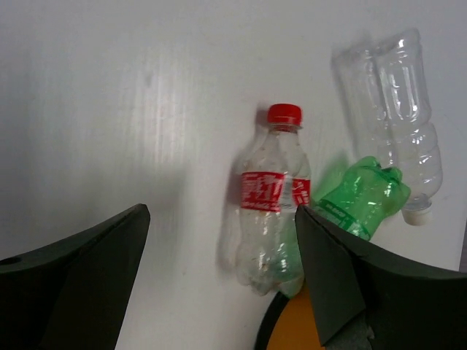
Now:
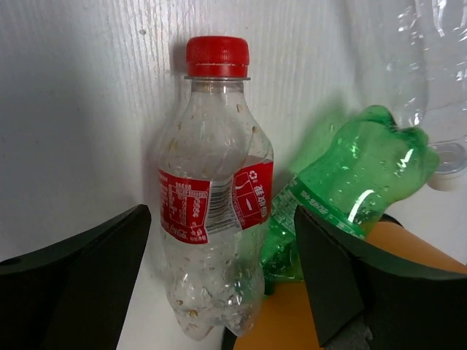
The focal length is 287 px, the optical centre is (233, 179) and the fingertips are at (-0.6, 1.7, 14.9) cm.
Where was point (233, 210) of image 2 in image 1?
[292, 199]
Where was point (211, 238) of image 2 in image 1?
[282, 211]
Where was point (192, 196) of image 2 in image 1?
[274, 182]
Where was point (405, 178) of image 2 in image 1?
[391, 197]
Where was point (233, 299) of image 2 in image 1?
[285, 264]
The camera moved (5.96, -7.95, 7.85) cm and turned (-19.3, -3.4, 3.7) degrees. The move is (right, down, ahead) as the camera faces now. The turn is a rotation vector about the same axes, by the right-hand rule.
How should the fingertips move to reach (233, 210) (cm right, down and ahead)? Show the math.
In image 1: (292, 199)
Lens distortion: small
Corrected for the turn = (292, 199) rotated by (19.3, 3.4, -3.7) degrees = (311, 95)
Shift in y = 95 - 210 = -115 px
Pixels from centre = 95 - 179 = -84 px
Depth = (focal length * move down - pixels from centre * move ahead) / shift = (287 * (-7.95) - (-84) * 7.85) / (-115) = (-2281.65 - (-659.4)) / (-115) = -1622.25 / (-115) = 14.1 cm
Right of the camera = (x - centre x) * depth / focal length = (233 - 233) * 14.1 / 287 = 0.0 cm
Down from the camera = (y - centre y) * depth / focal length = (210 - 179) * 14.1 / 287 = 1.5 cm
Offset = (right, down, depth) - fingertips = (0.0, 1.5, 14.1) - (-0.6, 1.7, 14.9) = (0.6, -0.2, -0.8) cm
Between the fingers? yes
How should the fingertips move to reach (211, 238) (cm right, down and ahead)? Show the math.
In image 1: (282, 211)
Lens distortion: small
Corrected for the turn = (282, 211) rotated by (19.3, 3.4, -3.7) degrees = (300, 109)
Shift in y = 109 - 238 = -129 px
Pixels from centre = 109 - 179 = -70 px
Depth = (focal length * move down - pixels from centre * move ahead) / shift = (287 * (-7.95) - (-70) * 7.85) / (-129) = (-2281.65 - (-549.5)) / (-129) = -1732.15 / (-129) = 13.4 cm
Right of the camera = (x - centre x) * depth / focal length = (211 - 233) * 13.4 / 287 = -1.0 cm
Down from the camera = (y - centre y) * depth / focal length = (238 - 179) * 13.4 / 287 = 2.8 cm
Offset = (right, down, depth) - fingertips = (-1.0, 2.8, 13.4) - (-0.6, 1.7, 14.9) = (-0.4, 1.1, -1.5) cm
Between the fingers? yes
